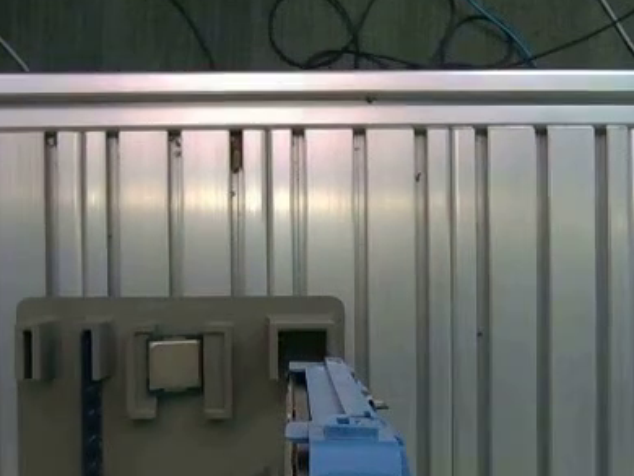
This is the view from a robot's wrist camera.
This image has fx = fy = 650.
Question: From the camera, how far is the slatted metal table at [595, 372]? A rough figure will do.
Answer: 43 cm

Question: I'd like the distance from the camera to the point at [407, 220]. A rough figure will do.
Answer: 43 cm

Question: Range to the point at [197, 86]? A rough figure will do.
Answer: 42 cm

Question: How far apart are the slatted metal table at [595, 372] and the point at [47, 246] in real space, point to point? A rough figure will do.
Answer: 37 cm

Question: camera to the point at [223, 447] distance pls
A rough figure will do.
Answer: 40 cm

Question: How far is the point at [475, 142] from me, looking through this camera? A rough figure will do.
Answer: 43 cm

